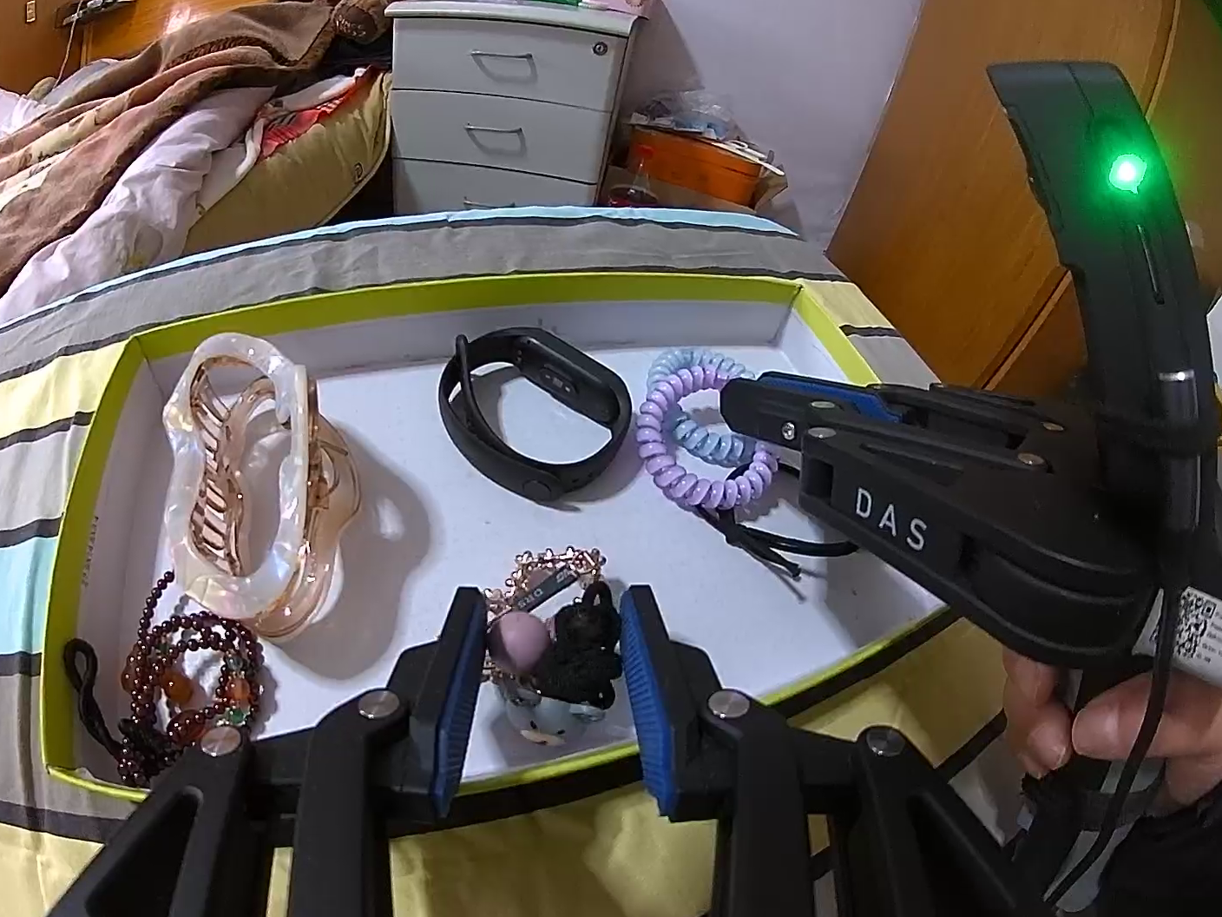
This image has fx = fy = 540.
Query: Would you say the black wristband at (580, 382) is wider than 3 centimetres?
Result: yes
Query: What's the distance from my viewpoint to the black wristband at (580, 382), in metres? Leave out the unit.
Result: 0.176
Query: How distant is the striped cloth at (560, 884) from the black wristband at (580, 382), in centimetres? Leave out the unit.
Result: 15.0
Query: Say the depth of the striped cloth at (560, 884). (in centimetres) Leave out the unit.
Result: 10.0
